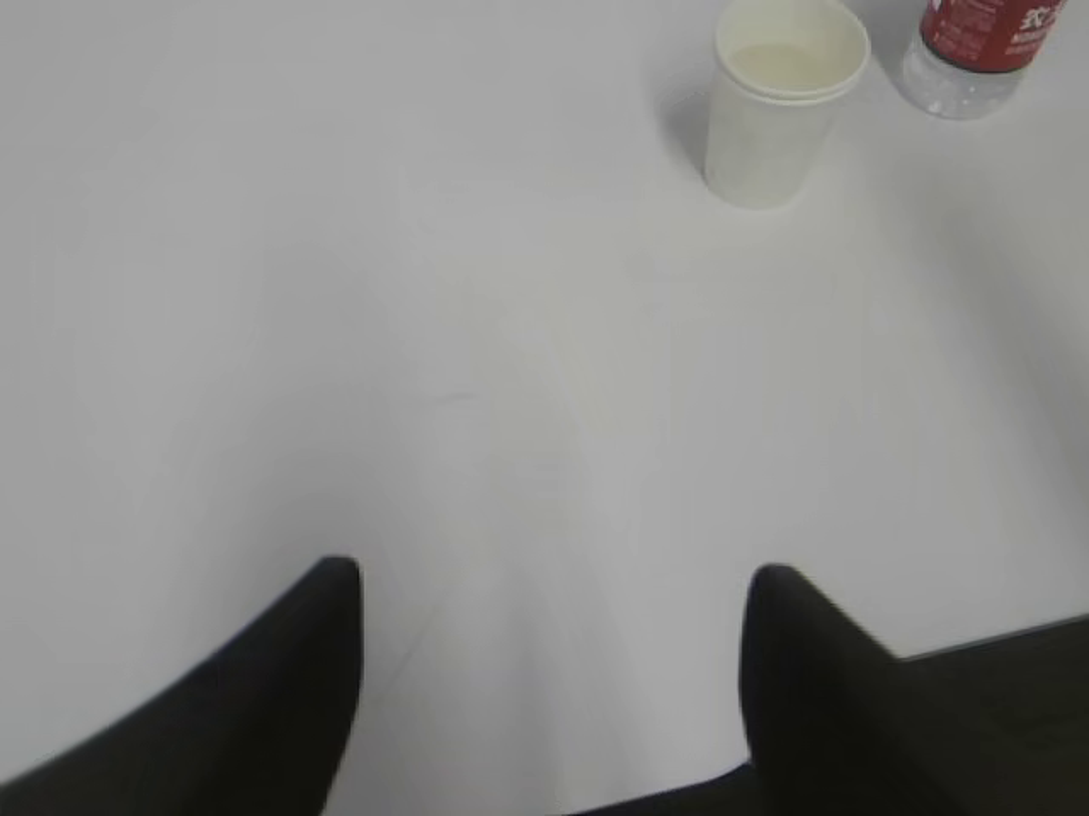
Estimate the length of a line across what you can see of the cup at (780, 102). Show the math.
Real size ≈ 5.7 cm
Opposite edges: (711, 96), (838, 108)
Size in pixels = √((838 - 711)² + (108 - 96)²) = 128 px
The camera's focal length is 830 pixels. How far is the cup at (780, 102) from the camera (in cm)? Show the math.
Distance from the camera = focal length · real size / size in pixels = 830 · 5.7 / 128 = 37.0 cm
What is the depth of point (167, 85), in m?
0.488
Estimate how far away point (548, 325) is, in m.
0.404
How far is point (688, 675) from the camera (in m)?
0.321
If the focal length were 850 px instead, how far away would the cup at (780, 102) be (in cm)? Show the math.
Distance from the camera = focal length · real size / size in pixels = 850 · 5.7 / 128 = 37.9 cm
